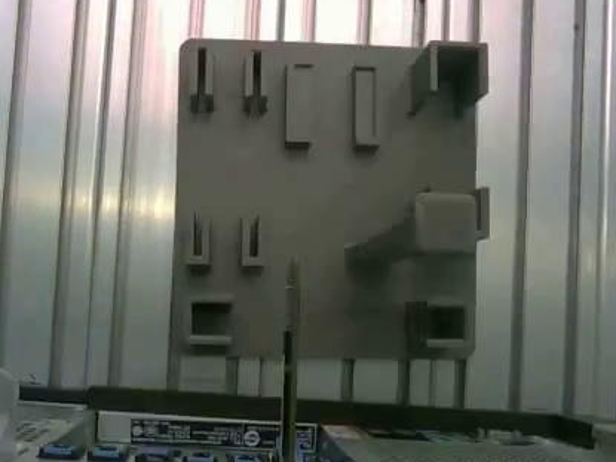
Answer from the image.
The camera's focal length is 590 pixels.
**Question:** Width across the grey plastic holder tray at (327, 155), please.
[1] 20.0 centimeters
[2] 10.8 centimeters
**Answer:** 1

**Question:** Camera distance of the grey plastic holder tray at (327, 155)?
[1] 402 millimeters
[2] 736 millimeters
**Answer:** 1

